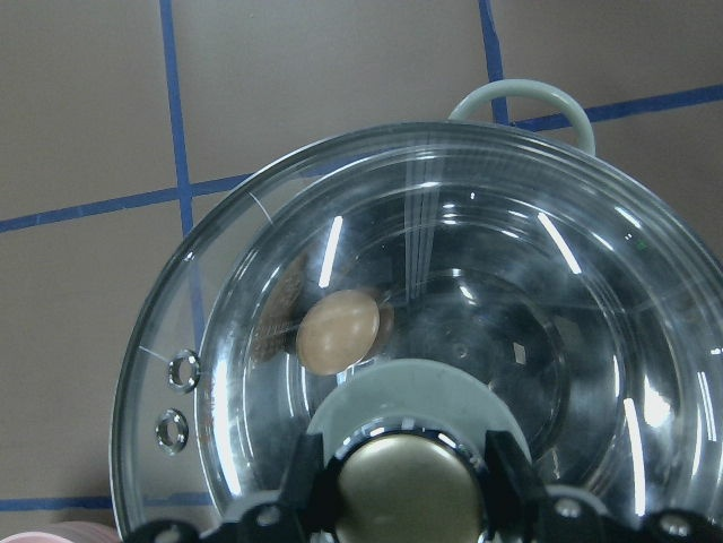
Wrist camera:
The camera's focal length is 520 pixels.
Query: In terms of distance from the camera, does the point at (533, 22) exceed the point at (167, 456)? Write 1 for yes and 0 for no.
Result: 1
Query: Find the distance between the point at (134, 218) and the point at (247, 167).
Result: 0.103 metres
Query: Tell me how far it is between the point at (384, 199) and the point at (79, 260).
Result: 0.307 metres
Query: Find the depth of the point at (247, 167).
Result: 0.395 metres
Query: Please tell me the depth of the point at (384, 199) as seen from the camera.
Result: 0.241 metres
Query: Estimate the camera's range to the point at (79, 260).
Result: 0.425 metres
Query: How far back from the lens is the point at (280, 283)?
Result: 0.254 metres
